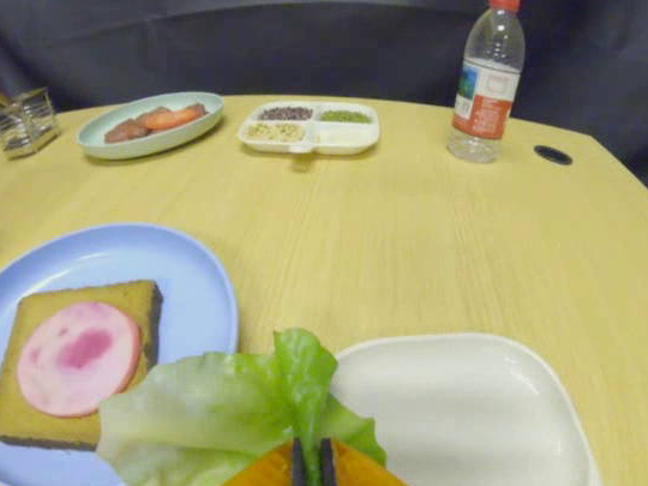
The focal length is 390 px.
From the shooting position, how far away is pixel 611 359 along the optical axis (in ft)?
0.641

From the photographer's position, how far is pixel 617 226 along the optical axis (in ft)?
1.074

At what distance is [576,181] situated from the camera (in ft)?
1.315

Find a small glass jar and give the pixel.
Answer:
(25, 120)

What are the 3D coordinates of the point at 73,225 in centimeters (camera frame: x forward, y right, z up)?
(30.7, -23.3, 2.5)

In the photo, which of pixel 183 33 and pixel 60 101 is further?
pixel 60 101

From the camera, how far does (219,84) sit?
69.4 centimetres

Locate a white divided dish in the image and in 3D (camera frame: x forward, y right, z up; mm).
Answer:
[310, 127], at (439, -17, 157)

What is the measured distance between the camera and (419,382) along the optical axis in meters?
0.186

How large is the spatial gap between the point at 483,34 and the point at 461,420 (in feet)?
1.309

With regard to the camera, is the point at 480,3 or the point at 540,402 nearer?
the point at 540,402

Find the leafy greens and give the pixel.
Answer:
[225,413]

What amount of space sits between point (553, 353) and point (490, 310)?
55 mm

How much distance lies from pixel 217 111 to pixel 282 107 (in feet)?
0.312

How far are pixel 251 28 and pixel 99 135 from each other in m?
0.374

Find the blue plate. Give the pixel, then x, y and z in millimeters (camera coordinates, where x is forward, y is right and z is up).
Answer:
(189,287), at (232, -85, -31)

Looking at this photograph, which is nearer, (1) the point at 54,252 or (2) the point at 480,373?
(2) the point at 480,373

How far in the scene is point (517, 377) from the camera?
0.613 feet

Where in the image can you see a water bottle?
(487,79)

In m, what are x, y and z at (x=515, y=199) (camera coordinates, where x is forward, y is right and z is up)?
(0.360, 0.194, 0.054)

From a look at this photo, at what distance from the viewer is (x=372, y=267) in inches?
10.57

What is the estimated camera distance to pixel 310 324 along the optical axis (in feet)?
0.730
